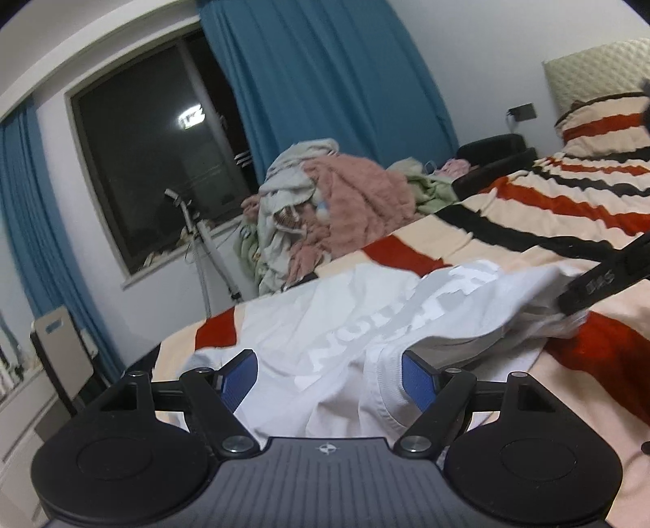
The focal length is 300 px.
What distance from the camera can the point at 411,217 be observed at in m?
1.266

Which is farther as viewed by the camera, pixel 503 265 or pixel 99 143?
pixel 99 143

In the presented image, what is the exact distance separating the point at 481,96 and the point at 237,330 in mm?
1943

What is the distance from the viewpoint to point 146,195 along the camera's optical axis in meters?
1.668

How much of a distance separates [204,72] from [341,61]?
926 millimetres

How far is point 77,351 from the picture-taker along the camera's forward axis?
1042 millimetres

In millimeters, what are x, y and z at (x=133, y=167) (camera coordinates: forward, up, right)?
(1606, 748, -1290)

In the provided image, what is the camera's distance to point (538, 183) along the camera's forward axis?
62.1cm

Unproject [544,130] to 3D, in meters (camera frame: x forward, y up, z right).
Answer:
(1.191, 0.824, 1.196)

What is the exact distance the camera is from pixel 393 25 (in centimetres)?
159.6

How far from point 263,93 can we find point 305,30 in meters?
0.597

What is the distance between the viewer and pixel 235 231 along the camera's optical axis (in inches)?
65.52

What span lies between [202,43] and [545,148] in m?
2.306

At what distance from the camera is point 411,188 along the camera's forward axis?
1.355 meters

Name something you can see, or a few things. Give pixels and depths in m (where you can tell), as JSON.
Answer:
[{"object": "dark window", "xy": [162, 154]}, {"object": "striped bedspread", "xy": [528, 195], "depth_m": 0.589}, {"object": "white stand", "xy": [215, 255], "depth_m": 1.418}, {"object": "crumpled white T-shirt", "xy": [325, 325]}, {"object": "striped pillow", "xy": [601, 130]}]

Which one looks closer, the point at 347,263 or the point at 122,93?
the point at 347,263

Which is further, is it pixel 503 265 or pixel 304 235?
pixel 304 235

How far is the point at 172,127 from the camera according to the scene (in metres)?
1.621
